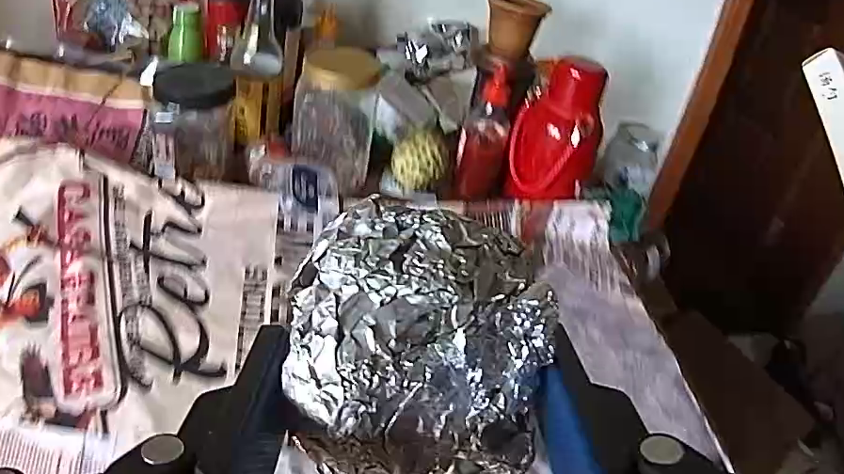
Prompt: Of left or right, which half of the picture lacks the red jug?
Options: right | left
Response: left

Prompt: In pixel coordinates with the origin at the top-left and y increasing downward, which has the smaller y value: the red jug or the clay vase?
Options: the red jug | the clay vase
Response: the clay vase

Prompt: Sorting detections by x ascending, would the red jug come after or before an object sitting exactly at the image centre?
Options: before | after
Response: after

